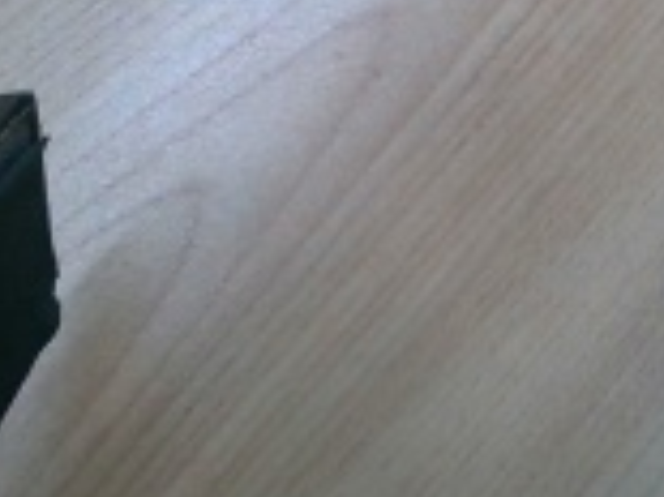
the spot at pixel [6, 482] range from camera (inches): 4.7
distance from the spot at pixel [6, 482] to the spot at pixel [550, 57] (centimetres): 9.8
